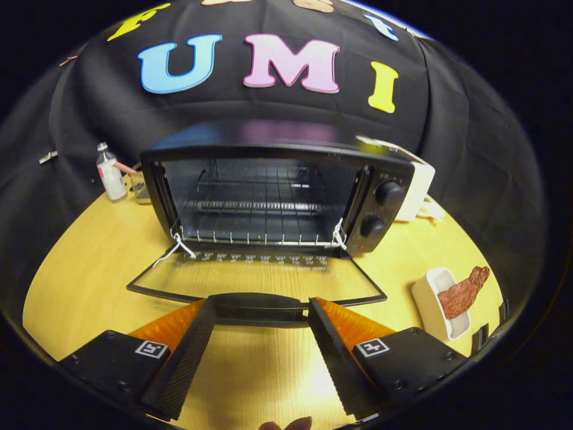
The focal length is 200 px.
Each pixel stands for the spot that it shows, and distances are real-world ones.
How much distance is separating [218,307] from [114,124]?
841 millimetres

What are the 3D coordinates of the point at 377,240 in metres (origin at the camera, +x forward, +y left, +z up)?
(0.283, -0.145, -0.045)

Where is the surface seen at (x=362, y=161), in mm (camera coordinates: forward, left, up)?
(199, -85, 68)

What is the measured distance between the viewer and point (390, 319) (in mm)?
211

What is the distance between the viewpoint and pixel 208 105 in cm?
55.0

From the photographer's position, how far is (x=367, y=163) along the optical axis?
0.662 ft

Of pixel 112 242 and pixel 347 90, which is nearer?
pixel 112 242

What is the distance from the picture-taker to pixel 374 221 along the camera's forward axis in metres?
0.255

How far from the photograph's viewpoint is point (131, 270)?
0.791 ft

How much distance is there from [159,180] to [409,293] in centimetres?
41.1

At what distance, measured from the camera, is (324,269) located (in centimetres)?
28.9

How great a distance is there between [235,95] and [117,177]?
0.494 m

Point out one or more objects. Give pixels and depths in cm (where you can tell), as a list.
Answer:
- white dish (437,304)
- small clear bottle (110,173)
- wooden table (99,263): 23.5 cm
- black toaster oven (279,179)

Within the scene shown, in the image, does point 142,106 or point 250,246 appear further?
point 142,106

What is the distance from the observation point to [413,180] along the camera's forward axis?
13.62 inches

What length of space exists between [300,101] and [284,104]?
6.2 cm

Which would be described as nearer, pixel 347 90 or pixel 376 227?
pixel 376 227

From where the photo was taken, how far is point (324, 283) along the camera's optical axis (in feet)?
0.872
